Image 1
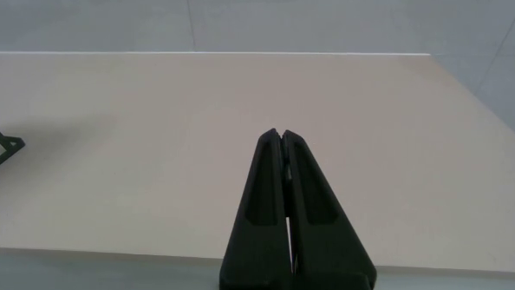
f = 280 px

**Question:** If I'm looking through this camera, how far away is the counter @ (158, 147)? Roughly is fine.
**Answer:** Approximately 463 millimeters

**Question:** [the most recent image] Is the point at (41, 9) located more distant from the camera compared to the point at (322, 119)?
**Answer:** Yes

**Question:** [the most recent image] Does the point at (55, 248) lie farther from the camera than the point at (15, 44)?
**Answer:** No

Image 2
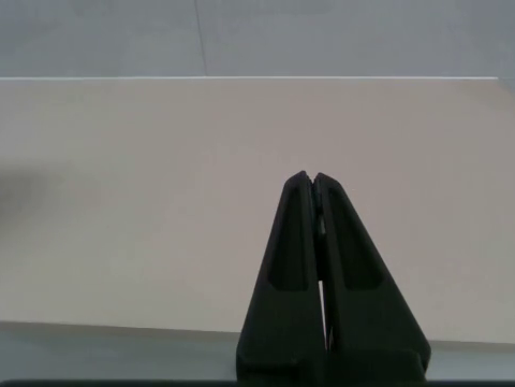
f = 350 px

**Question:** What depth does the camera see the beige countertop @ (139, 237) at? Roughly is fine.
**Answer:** Approximately 423 millimeters

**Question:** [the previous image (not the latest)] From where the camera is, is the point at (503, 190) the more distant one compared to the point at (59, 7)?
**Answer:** No

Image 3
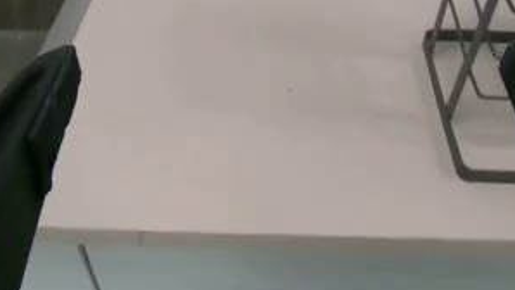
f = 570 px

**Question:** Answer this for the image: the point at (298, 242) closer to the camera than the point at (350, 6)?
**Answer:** Yes

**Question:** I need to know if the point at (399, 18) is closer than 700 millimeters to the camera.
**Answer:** Yes

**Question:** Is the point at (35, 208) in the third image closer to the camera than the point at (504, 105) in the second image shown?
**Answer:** Yes

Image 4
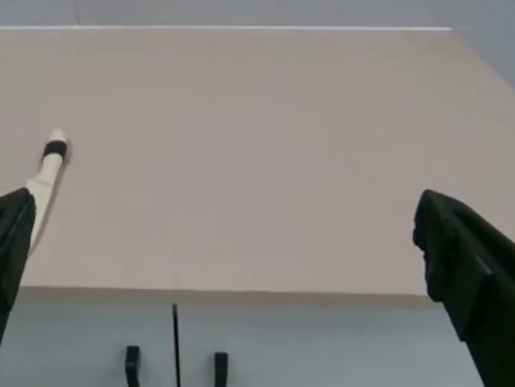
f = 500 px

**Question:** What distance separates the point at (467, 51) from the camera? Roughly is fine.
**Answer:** Approximately 799 millimeters

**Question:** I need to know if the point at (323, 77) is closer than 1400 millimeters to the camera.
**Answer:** Yes

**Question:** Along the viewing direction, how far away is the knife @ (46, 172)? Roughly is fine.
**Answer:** Approximately 475 millimeters

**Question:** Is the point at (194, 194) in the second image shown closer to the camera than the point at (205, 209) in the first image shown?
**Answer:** No

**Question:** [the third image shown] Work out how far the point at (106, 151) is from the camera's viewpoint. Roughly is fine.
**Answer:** Approximately 393 millimeters

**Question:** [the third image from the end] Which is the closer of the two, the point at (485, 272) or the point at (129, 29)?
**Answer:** The point at (485, 272)

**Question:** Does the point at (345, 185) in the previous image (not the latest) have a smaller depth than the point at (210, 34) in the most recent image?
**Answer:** Yes

